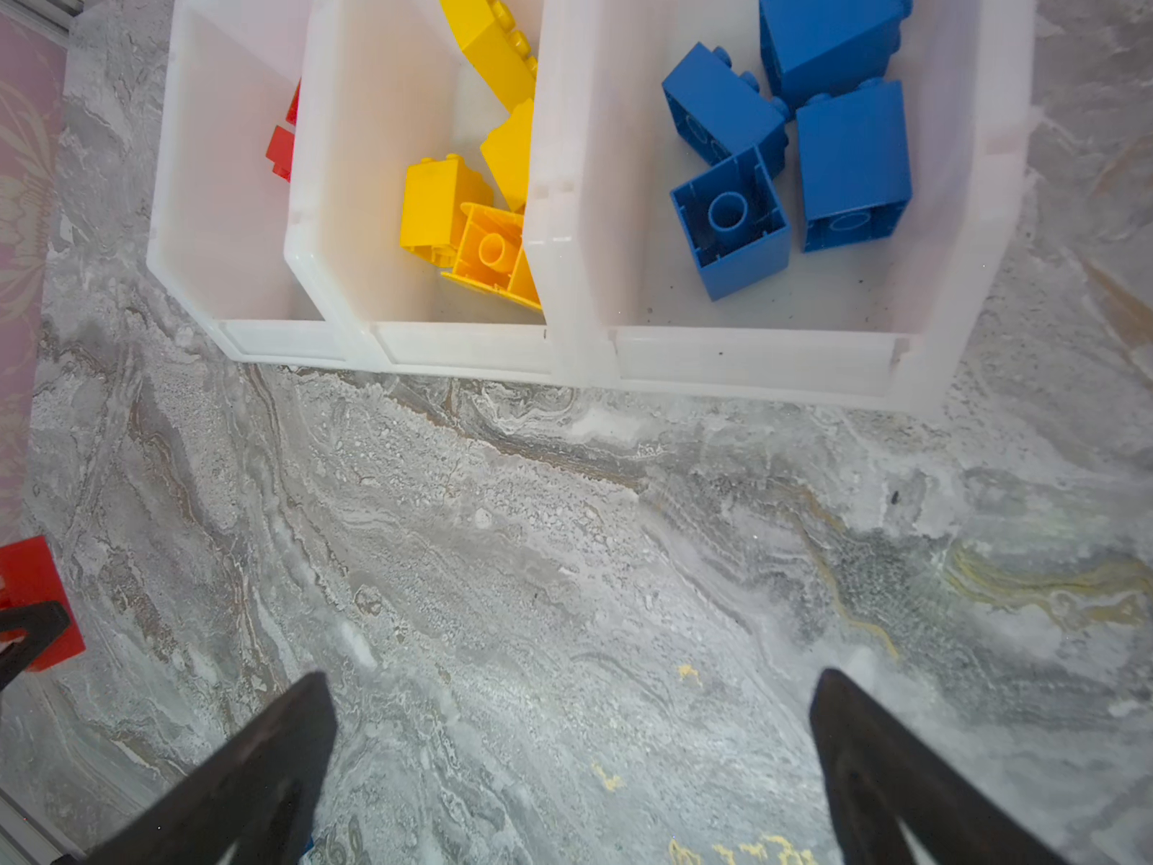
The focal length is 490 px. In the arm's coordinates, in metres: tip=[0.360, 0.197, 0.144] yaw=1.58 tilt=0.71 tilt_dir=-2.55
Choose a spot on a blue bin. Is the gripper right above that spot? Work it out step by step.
Blue bin: pixel (756, 359)
Going straight down, the gripper lands at: (689, 576)
Error right in the picture ≈ 0.033 m
Error up in the picture ≈ 0.078 m
Picture right, in the arm's axes = (cos(yaw), sin(yaw)) = (cos(1.58), sin(1.58)) = (-0.009, 1.000)
Picture up, in the arm's axes = (-sin(yaw), cos(yaw)) = (-1.000, -0.009)
Move = error right × picture right + error up × picture up = 0.033 × (-0.009, 1.000) + 0.078 × (-1.000, -0.009) = (-0.078, 0.032) m
New position = tip + move = (0.360, 0.197) + (-0.078, 0.032) = (0.282, 0.229) m
Length of the move = √((-0.078)² + 0.032²) = 0.084 m
Lined up (within 0.02 m)? 0.084 ≥ 0.02, so no
